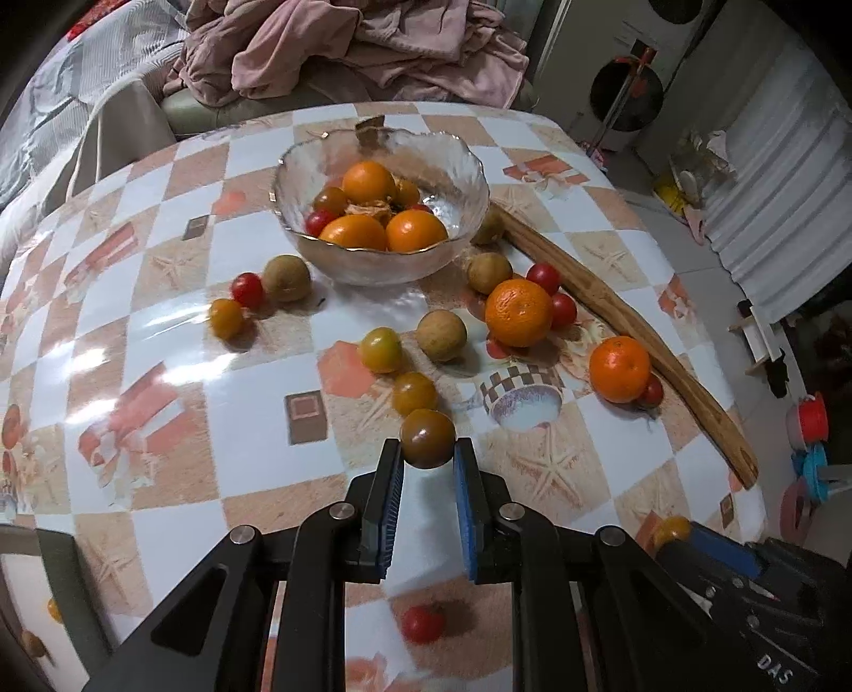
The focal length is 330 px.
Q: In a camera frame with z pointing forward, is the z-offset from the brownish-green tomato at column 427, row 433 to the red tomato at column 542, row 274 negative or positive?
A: positive
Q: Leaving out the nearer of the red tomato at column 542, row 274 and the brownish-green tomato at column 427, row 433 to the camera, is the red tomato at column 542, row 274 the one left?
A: yes
